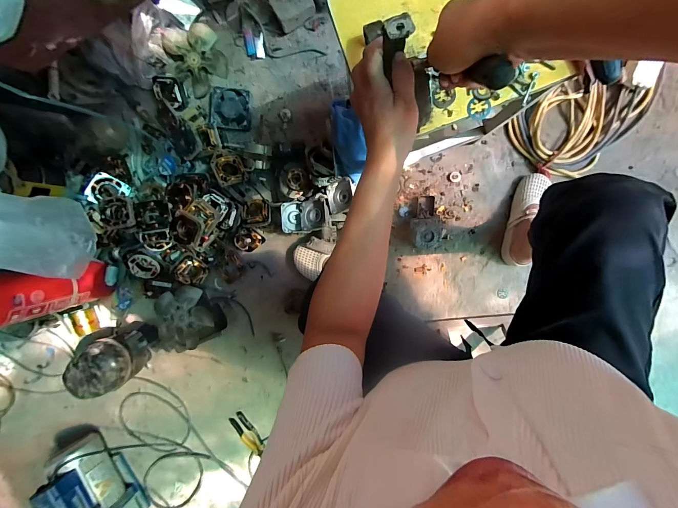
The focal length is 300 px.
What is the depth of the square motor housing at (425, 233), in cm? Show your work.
Edge pixels: (410, 229), (443, 229)
Actual size: about 9.5 cm
Size in pixels = 443 - 410 = 33 px
Depth = focal length * actual size / size in pixels = 300 * 9.5 / 33 = 86.4 cm
